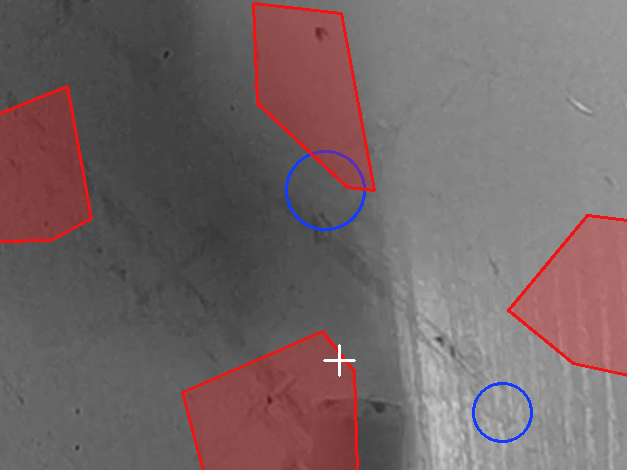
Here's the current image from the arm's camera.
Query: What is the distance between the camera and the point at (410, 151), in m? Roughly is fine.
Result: approx. 0.12 metres
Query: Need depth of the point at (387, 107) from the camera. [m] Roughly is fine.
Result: approx. 0.12 metres
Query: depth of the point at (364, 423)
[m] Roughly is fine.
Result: approx. 0.08 metres
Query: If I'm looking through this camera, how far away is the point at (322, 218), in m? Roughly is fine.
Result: approx. 0.12 metres
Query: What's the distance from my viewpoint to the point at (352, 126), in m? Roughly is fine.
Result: approx. 0.12 metres
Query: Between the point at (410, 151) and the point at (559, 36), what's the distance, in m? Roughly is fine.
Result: approx. 0.03 metres
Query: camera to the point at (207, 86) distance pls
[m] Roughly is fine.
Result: approx. 0.11 metres
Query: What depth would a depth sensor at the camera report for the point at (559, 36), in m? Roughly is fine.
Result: approx. 0.12 metres
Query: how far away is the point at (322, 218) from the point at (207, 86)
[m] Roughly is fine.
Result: approx. 0.03 metres
